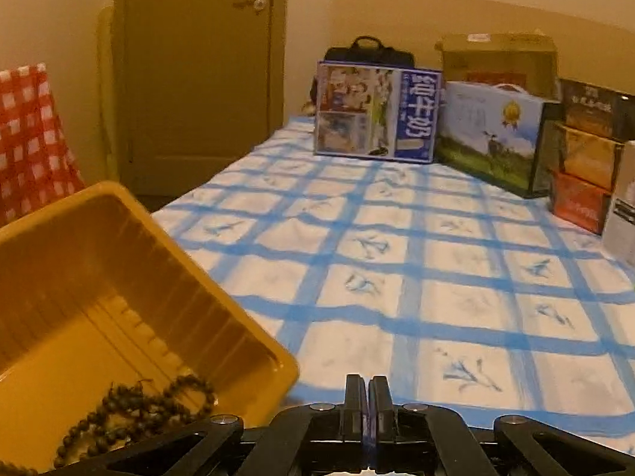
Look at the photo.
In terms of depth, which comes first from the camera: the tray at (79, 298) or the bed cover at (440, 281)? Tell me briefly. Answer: The nearer one is the tray.
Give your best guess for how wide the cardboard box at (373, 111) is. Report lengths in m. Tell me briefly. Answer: My estimate is 0.279 meters.
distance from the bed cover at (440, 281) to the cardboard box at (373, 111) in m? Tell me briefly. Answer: The distance is about 0.603 meters.
